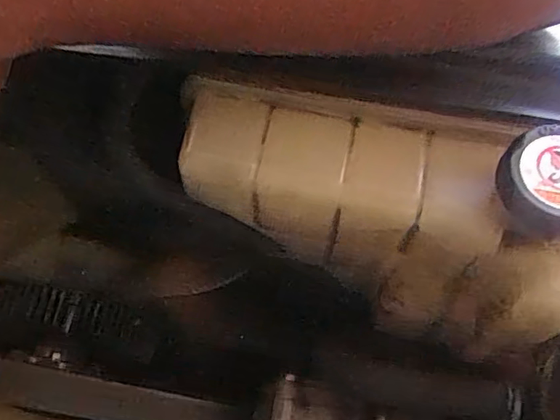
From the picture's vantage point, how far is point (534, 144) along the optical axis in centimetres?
24.5

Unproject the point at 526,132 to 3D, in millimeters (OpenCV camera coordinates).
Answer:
(110, -34, 251)

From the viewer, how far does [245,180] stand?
27.0cm

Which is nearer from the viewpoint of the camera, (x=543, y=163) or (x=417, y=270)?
(x=543, y=163)

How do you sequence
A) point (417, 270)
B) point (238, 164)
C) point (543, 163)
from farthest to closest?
point (417, 270) → point (238, 164) → point (543, 163)

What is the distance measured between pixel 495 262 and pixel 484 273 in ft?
0.035

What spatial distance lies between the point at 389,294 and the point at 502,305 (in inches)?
2.91

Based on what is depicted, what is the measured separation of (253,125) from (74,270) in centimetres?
25.9

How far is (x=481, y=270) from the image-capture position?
27.5cm

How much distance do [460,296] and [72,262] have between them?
1.039ft

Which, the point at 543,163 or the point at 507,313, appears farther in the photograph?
the point at 507,313

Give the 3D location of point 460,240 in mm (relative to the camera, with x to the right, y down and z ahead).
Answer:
(90, 15, 276)

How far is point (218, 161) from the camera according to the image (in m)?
0.275

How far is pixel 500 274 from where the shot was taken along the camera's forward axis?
10.54 inches

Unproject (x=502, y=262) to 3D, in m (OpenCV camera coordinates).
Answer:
(0.107, 0.026, 0.264)

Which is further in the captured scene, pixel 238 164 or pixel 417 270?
pixel 417 270

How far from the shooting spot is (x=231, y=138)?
0.278 metres

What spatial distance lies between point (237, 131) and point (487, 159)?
0.119 meters

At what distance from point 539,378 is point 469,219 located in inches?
4.76

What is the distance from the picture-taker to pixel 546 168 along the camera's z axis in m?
0.239

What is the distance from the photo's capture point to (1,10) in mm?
217

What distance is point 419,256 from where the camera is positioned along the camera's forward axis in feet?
0.985

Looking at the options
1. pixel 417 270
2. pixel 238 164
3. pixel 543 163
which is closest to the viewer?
pixel 543 163
